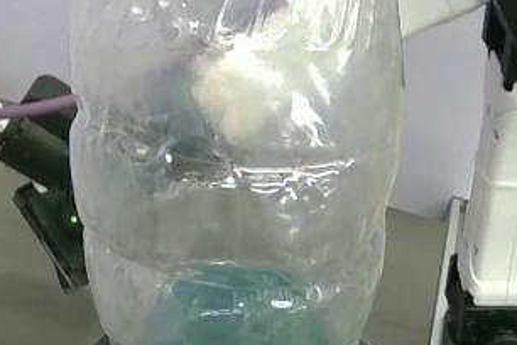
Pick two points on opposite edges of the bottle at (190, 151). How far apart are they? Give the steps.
Actual size: about 4.7 cm
Opposite edges: (71, 151), (397, 151)
Apparent size = 397 - 71 = 326 px
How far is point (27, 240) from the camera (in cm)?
74.0
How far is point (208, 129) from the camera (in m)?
0.084
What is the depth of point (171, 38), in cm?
8.4
